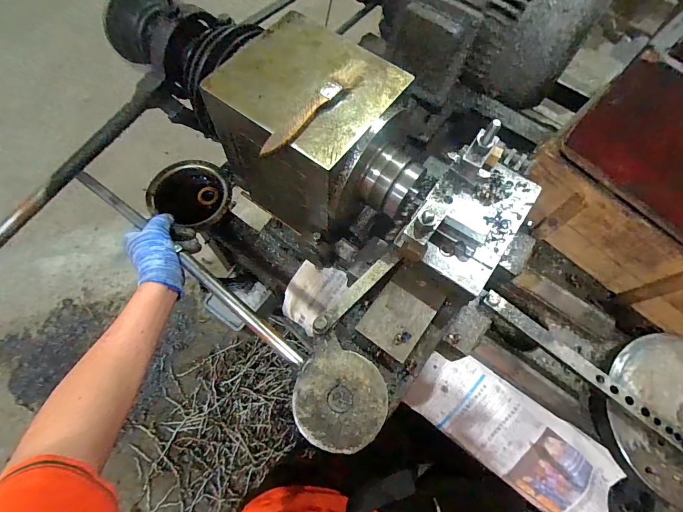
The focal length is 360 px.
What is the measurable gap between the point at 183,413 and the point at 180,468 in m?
0.151

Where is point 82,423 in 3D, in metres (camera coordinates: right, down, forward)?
(-0.227, 0.147, 0.317)

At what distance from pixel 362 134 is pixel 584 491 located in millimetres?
552

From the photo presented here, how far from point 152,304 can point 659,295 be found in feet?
2.305

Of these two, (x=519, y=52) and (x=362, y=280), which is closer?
(x=362, y=280)

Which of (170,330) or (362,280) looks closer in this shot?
(362,280)

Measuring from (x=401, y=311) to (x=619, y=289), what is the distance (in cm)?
41.9

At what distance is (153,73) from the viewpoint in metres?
0.459

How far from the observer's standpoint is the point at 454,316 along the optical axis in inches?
17.62

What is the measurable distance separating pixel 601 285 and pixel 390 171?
0.463m

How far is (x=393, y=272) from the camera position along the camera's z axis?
1.478 ft

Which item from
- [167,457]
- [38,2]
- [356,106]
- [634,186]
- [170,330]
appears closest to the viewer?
[356,106]

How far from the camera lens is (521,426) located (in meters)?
0.508

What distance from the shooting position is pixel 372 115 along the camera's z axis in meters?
0.367

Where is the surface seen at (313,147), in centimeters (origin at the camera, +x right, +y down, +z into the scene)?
(-2.7, -10.4, 34.8)

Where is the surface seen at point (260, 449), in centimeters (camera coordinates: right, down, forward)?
(-24.8, 59.2, 110.2)

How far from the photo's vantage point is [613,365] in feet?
1.439

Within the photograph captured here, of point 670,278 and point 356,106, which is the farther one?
point 670,278

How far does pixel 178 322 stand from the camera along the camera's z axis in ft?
4.139

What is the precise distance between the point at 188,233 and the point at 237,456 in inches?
34.49

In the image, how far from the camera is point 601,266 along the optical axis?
1.940 ft

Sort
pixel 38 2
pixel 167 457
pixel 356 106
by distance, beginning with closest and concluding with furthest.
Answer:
pixel 356 106, pixel 38 2, pixel 167 457

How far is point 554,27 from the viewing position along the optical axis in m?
0.482
